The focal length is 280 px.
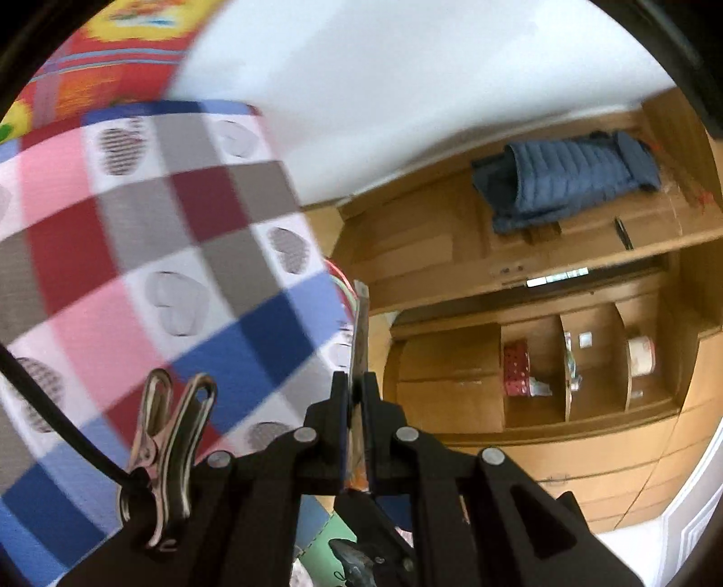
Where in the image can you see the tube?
[360, 325]

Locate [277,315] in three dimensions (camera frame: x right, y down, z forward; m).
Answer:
(-0.076, 0.008, 0.285)

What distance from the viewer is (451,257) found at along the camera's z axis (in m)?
0.98

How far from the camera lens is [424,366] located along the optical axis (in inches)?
63.28

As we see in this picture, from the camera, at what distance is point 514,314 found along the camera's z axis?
1.43 metres

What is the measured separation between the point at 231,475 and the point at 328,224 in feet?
5.43

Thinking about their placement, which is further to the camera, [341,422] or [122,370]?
[122,370]

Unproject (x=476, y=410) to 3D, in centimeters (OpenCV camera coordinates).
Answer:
(70.3, 56.7, 135.9)

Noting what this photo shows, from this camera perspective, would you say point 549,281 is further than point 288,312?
Yes

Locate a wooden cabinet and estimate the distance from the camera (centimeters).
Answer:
(497,361), 132.4 centimeters

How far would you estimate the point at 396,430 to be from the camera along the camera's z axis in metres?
0.08

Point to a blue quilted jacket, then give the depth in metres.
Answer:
(565, 181), 0.585 metres

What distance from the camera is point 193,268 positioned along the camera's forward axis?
0.22 metres

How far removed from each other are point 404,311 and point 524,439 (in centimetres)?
122.9

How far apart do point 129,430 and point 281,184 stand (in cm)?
31.5

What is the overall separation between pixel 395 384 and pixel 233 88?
1.66 metres

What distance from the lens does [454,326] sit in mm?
1679

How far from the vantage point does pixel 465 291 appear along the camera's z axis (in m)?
0.87

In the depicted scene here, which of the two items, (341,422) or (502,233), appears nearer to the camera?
(341,422)

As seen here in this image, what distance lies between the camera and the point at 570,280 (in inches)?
50.87
